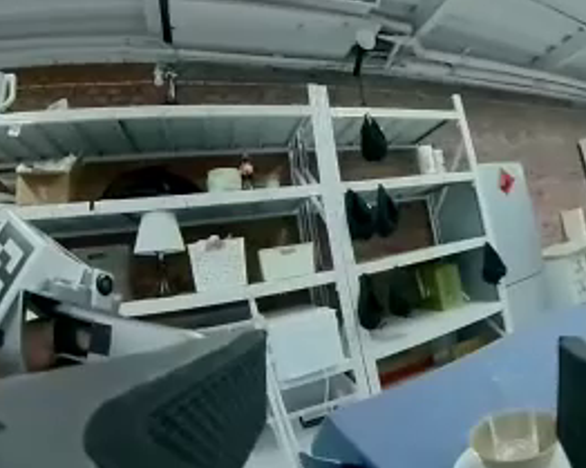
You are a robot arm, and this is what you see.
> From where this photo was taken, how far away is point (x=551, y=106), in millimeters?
About 3008 mm.
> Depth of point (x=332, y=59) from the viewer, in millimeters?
About 2284 mm.
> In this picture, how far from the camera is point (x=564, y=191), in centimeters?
About 287.2 cm.
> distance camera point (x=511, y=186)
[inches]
About 76.3 in.
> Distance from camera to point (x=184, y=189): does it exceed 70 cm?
Yes.
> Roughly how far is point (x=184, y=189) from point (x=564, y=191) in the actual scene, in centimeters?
About 366.9 cm.
